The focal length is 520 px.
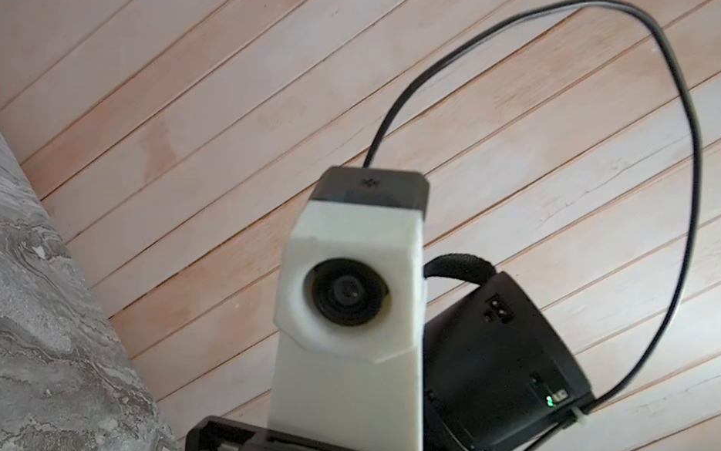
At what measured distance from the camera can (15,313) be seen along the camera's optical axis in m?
0.463

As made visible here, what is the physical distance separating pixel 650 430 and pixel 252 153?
59.4 centimetres

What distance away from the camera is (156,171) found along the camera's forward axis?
0.668 m

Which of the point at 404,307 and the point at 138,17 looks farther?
the point at 138,17

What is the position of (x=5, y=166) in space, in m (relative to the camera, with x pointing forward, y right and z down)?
(0.590, -0.444, -0.075)

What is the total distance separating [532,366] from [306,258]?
128 mm

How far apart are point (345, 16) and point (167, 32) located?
0.725ft

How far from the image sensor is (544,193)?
717 mm

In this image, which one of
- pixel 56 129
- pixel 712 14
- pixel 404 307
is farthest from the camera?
pixel 712 14

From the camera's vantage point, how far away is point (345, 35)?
2.259 feet

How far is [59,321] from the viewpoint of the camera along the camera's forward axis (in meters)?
0.531

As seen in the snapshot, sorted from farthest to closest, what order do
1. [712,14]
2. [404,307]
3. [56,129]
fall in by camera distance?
[712,14], [56,129], [404,307]

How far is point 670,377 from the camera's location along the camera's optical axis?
2.356ft

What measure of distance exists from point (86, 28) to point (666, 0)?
0.670 metres

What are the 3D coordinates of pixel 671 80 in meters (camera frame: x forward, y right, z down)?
(0.722, 0.333, -0.142)

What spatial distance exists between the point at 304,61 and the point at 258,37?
0.210 ft

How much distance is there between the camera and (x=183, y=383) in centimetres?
67.9

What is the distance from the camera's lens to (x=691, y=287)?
2.355ft

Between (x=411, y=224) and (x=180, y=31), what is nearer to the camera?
(x=411, y=224)

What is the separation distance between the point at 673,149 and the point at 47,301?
741 millimetres

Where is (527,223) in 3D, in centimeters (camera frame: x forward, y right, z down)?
(71.7, 19.5, 0.5)

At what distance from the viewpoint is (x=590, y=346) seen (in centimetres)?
72.7

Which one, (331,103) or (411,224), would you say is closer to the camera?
(411,224)
